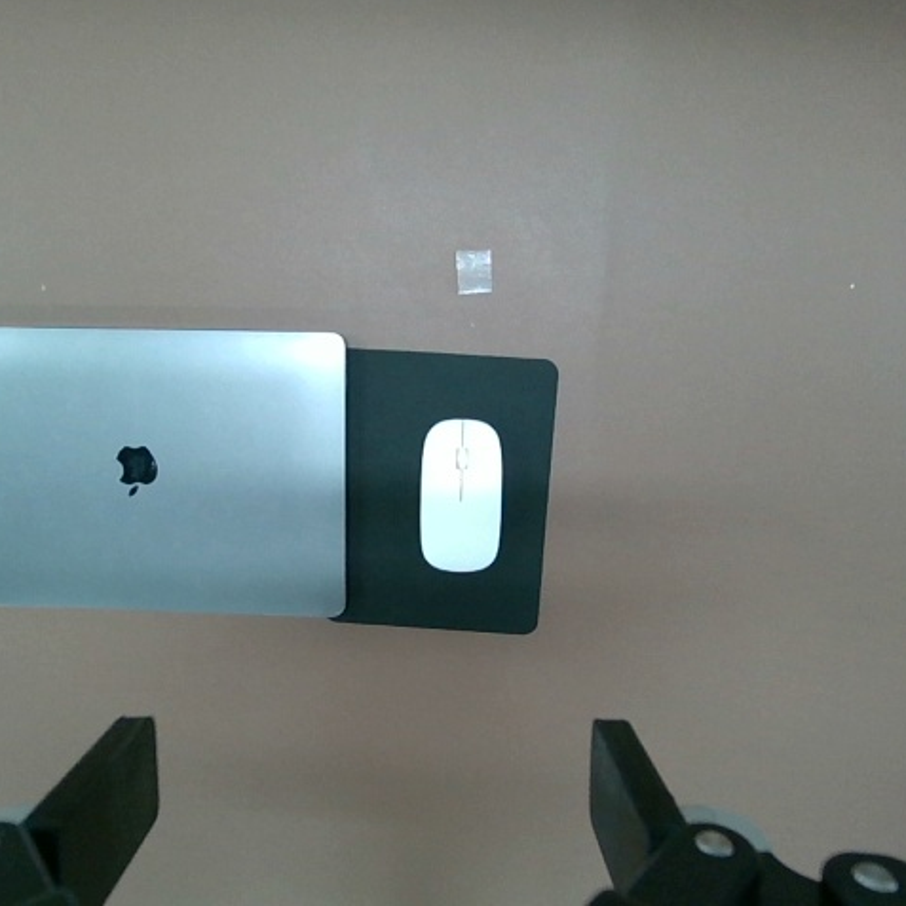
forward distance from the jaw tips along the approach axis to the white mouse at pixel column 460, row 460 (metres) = 0.37
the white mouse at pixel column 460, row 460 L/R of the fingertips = right
